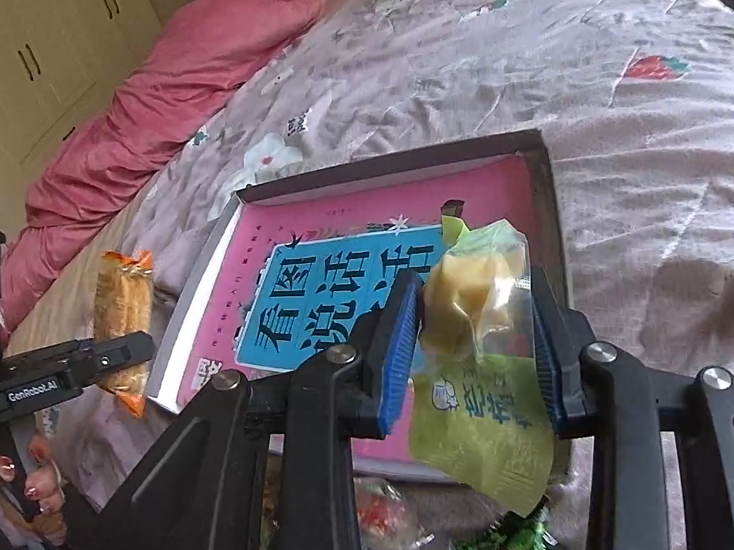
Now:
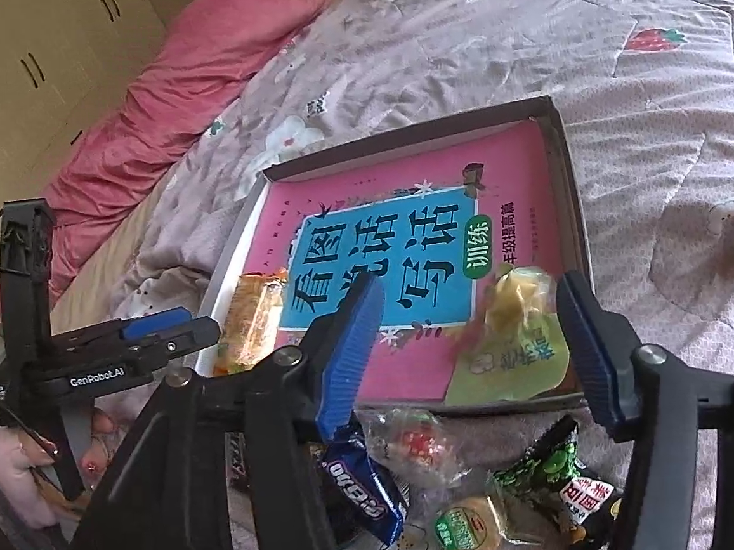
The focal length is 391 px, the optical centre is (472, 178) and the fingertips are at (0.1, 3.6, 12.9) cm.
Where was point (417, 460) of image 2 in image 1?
[371, 529]
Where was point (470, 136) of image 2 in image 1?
[451, 168]
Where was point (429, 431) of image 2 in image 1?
[384, 501]
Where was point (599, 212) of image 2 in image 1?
[586, 263]
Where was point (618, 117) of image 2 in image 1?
[613, 154]
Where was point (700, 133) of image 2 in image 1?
[702, 176]
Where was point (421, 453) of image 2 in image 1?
[376, 521]
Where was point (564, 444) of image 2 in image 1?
[532, 522]
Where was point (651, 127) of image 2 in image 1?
[649, 166]
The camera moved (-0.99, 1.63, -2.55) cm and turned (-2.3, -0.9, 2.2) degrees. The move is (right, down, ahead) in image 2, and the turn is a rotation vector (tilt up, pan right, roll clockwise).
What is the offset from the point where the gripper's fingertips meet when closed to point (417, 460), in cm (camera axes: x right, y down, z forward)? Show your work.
In image 1: (371, 529)
Lens distortion: too large to triangulate
Estimated depth ≈ 13.9 cm
Right of the camera ≈ -2.5 cm
Down from the camera ≈ 12.6 cm
Offset = (right, down, depth) - fingertips = (-2.5, 12.6, 13.9) - (0.1, 3.6, 12.9) = (-2.6, 9.0, 1.0) cm
Is that point where the fingertips would close? no
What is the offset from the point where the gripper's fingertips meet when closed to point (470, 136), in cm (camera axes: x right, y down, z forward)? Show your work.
In image 1: (451, 168)
Lens distortion: small
Corrected for the turn = (451, 168) rotated by (2.3, 0.9, -2.2) degrees = (456, 153)
Shift in y = 153 - 136 = 17 px
Pixels from centre = 153 - 178 = -25 px
Depth = (focal length · move down - pixels from centre · move ahead) / shift = (391 · 1.63 - (-25) · (-2.55)) / 17 = (637.33 - 63.75) / 17 = 573.58 / 17 = 33.7 cm
Right of the camera = (x - centre x) · depth / focal length = (470 - 472) · 33.7 / 391 = -0.2 cm
Down from the camera = (y - centre y) · depth / focal length = (136 - 178) · 33.7 / 391 = -3.6 cm
Offset = (right, down, depth) - fingertips = (-0.2, -3.6, 33.7) - (0.1, 3.6, 12.9) = (-0.3, -7.2, 20.8) cm
Is that point where the fingertips would close? no
